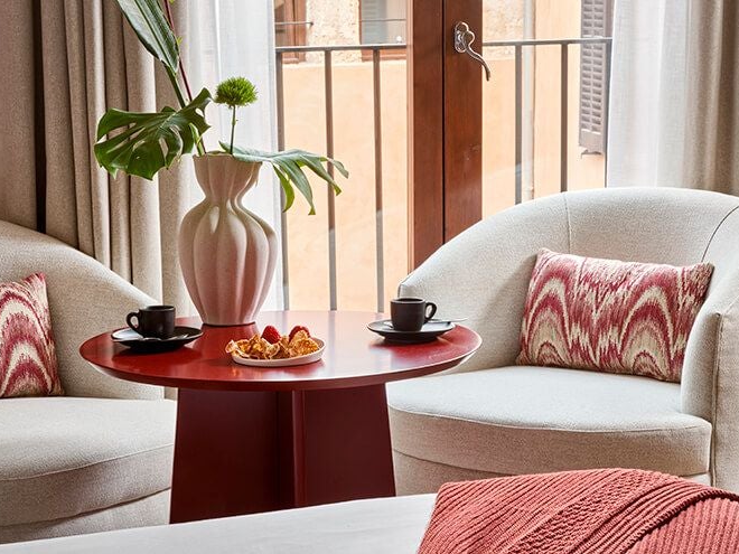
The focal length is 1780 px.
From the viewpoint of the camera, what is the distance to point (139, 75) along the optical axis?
4.84 meters

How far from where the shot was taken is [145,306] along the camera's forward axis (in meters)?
4.47

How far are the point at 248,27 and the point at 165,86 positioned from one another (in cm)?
30

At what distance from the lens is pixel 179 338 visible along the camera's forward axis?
142 inches

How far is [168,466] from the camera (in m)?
3.85

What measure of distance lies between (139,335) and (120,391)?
0.76 meters

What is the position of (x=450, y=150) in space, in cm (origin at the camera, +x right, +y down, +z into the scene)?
(25, -38, 541)

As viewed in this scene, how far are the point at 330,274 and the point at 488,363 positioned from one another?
4.64ft

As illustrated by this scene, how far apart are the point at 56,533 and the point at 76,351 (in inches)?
38.1

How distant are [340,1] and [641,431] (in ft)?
7.18

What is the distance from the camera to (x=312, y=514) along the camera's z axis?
223 cm

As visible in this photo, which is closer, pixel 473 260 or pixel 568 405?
pixel 568 405

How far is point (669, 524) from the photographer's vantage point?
1.74 m

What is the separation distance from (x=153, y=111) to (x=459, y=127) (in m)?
0.98

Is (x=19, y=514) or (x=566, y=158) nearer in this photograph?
(x=19, y=514)

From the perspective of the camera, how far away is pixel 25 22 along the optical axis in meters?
4.90

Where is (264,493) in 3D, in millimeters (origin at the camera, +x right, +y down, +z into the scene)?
(-212, 438, 3615)

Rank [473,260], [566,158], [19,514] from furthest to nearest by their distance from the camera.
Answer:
[566,158] → [473,260] → [19,514]

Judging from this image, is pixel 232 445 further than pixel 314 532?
Yes

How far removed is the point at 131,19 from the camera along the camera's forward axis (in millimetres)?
3846

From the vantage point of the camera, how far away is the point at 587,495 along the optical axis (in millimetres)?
1879

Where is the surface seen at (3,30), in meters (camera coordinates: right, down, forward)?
(-1.02, -0.69, 4.97)

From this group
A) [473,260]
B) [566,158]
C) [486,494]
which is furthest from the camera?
[566,158]
